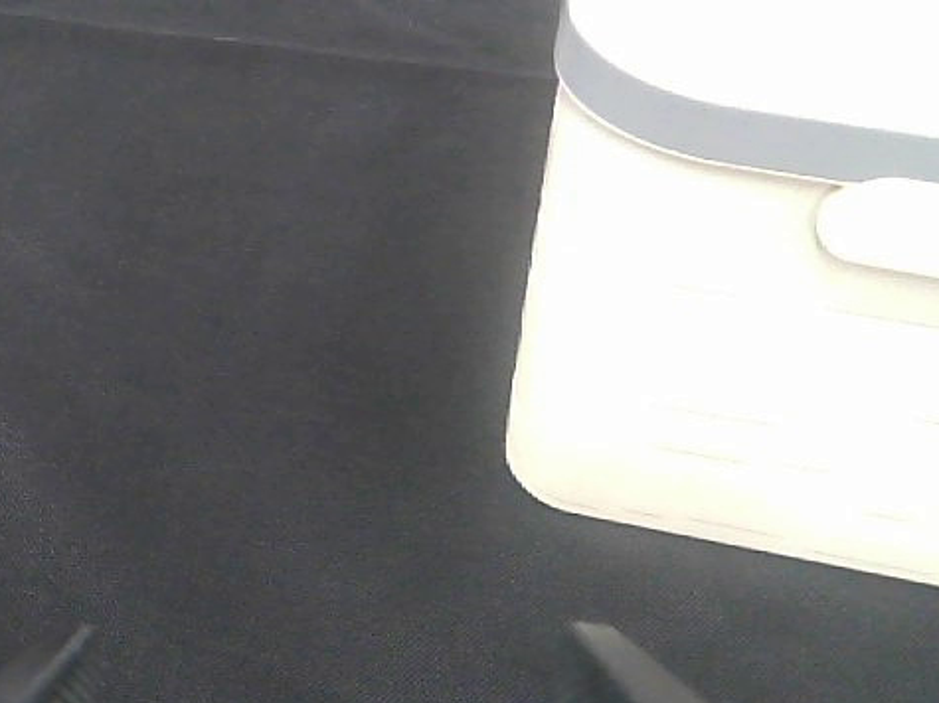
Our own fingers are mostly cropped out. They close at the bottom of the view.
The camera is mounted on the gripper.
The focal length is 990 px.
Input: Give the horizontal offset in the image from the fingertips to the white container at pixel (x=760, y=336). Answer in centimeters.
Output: 14.4 right
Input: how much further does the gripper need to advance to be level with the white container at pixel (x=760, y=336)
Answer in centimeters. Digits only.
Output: 20.7
